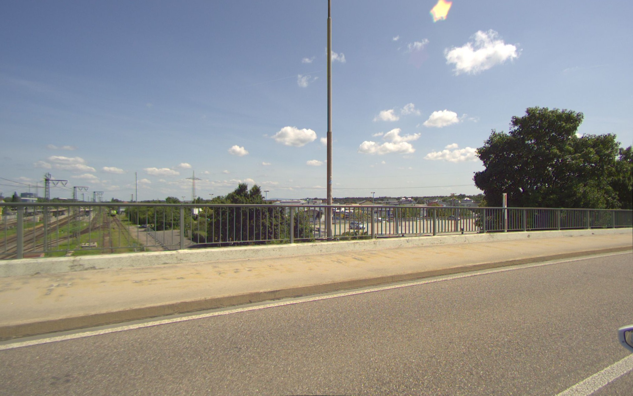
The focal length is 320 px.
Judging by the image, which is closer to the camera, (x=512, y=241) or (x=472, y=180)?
(x=512, y=241)

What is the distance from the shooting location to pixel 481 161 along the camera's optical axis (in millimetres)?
27422

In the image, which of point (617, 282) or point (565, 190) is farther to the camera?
point (565, 190)

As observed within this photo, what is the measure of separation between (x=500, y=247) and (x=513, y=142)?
663 inches

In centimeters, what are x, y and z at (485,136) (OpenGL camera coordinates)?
(1280, 470, -2502)

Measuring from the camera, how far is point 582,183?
69.5ft

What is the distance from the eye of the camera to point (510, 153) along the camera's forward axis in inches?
1040

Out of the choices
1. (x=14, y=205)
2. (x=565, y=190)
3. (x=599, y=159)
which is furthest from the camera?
(x=599, y=159)

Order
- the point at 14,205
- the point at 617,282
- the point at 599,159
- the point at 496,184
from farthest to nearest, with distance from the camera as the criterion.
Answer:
1. the point at 496,184
2. the point at 599,159
3. the point at 617,282
4. the point at 14,205

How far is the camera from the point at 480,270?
689 centimetres

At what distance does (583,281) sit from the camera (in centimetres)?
614

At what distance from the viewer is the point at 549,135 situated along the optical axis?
70.9 feet

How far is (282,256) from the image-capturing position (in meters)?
7.08

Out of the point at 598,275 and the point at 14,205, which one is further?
the point at 598,275

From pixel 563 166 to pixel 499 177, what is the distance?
3.73 m

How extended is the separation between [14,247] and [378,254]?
22.6 ft

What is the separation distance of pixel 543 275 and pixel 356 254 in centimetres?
380

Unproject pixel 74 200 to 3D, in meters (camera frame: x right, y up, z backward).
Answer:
(-4.29, 0.00, -5.69)

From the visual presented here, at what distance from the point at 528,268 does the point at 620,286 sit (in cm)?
158

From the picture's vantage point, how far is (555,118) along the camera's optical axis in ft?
71.3

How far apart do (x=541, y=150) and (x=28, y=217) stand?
25.3m

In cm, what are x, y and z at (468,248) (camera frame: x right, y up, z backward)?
(415, -127, -899)

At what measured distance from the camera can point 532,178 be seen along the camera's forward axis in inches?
873
